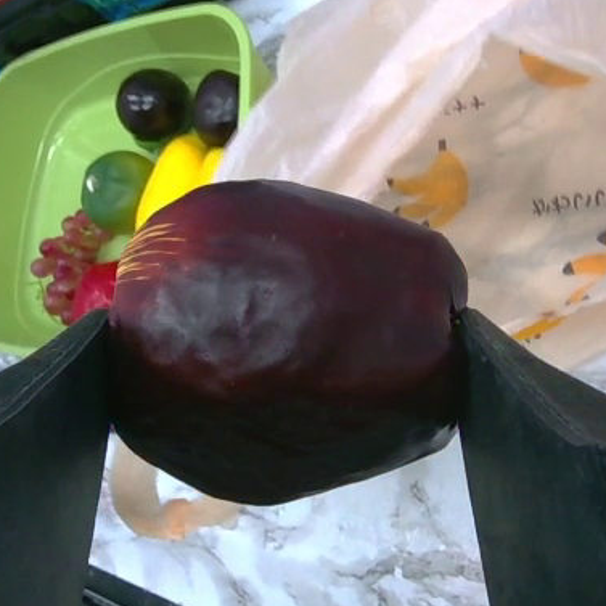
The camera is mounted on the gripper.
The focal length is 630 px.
Q: Where should a text box go to avoid covering the yellow fruit at (172, 177), right or left?
a. left
b. right
A: b
Q: To slide the dark maroon fruit at (282, 317) horizontally in the image until it touches the yellow fruit at (172, 177), which way does the dark maroon fruit at (282, 317) move, left or right?
a. right
b. left
A: b
Q: Ranked by vertical place in the image, with rank 1 nearest the top edge, which of the dark maroon fruit at (282, 317) or the yellow fruit at (172, 177) has the lower-numbered rank?
a. the dark maroon fruit
b. the yellow fruit
A: b
Q: Suppose the image is cut down the middle and the two halves trade places. Would the lime-green tray at (8, 172) then sit in the left-hand half?
a. no
b. yes
A: a
